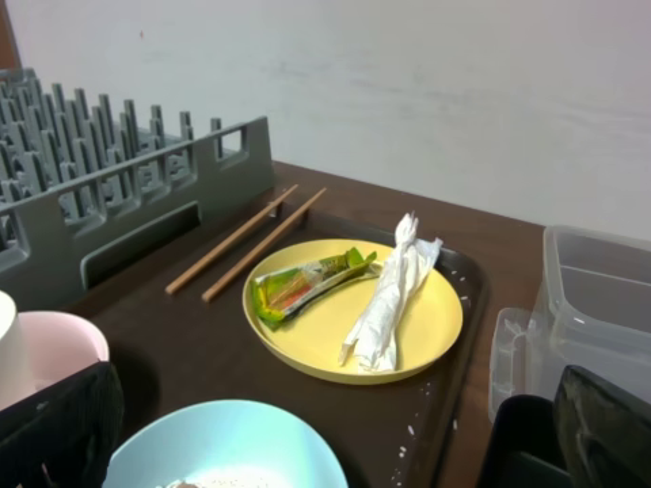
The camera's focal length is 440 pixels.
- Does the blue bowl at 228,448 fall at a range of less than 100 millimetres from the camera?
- No.
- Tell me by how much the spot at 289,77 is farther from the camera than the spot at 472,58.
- 118 millimetres, approximately.
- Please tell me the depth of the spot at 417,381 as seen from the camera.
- I'd say 322 millimetres.
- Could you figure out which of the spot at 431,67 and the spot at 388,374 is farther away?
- I'd go with the spot at 431,67.
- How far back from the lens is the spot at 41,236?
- Its depth is about 341 millimetres.
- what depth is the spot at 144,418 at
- The camera is 282 millimetres from the spot at 144,418.
